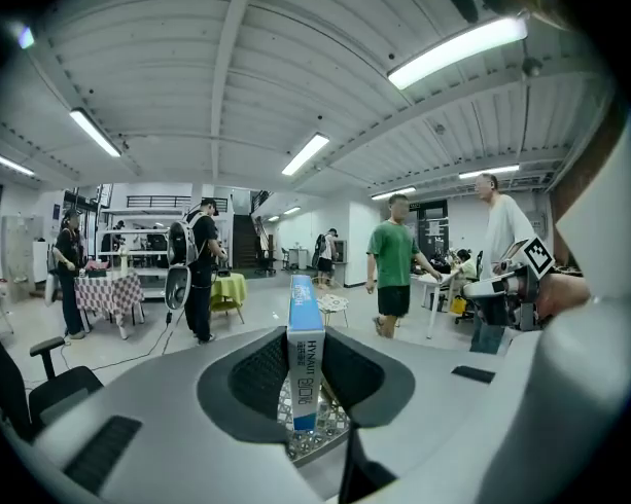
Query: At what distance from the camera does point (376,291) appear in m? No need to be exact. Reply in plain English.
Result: Roughly 3.6 m.
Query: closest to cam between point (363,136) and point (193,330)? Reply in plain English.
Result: Point (193,330) sits closer.
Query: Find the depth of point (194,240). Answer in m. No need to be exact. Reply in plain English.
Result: Its depth is about 1.2 m.
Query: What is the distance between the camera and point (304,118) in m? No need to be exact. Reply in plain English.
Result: Close to 1.6 m.
